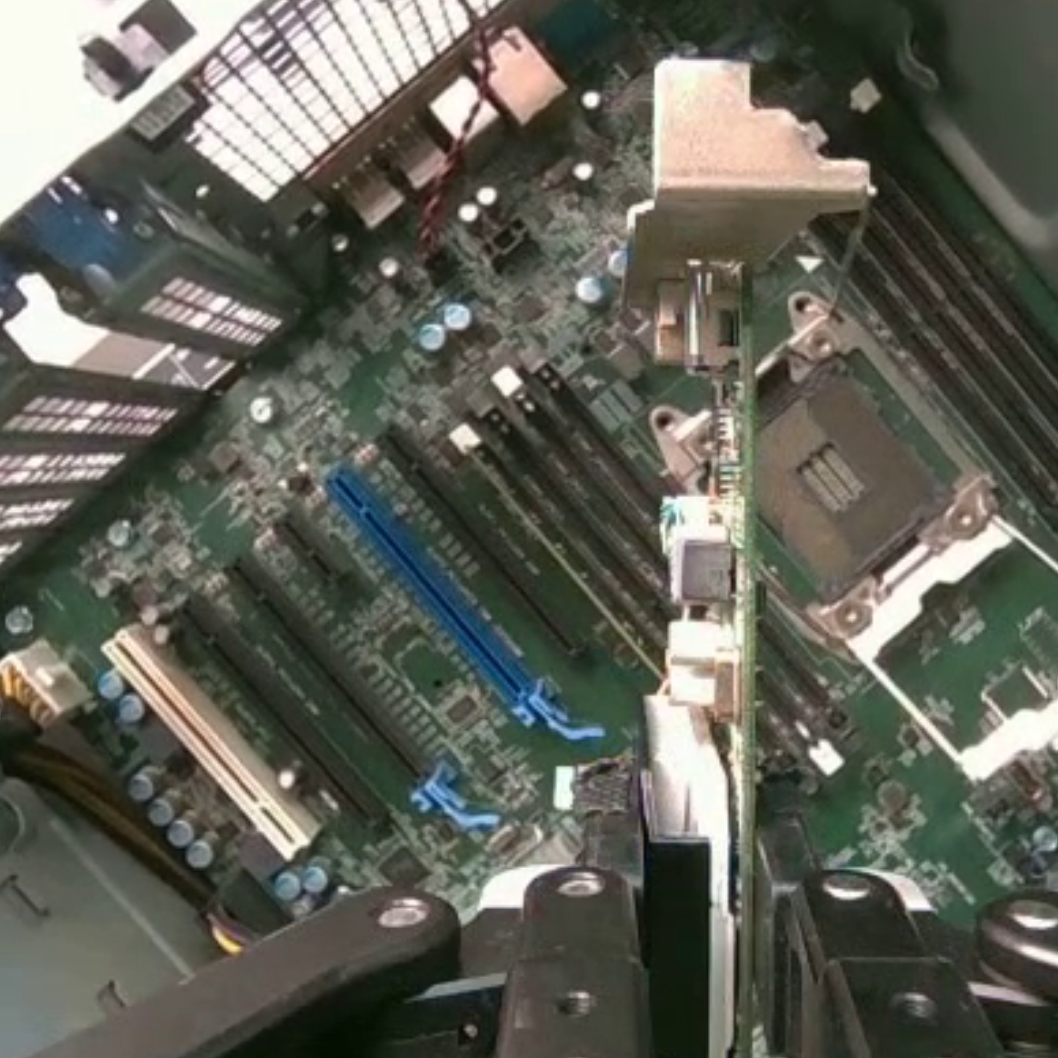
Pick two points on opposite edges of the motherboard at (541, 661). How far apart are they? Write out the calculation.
Physical size ~ 30.8 cm
Edge pixels: (269, 896), (1017, 252)
Apparent size = sqrt((1017 - 269)**2 + (896 - 252)**2) = 987 px
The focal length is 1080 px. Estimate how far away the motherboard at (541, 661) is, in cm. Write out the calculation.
Depth = focal length * physical size / apparent size = 1080 * 30.8 / 987 = 33.7 cm
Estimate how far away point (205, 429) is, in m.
0.330
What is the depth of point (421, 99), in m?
0.301
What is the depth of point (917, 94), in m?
0.325
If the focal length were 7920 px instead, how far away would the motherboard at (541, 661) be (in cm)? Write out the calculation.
Depth = focal length * physical size / apparent size = 7920 * 30.8 / 987 = 247.1 cm
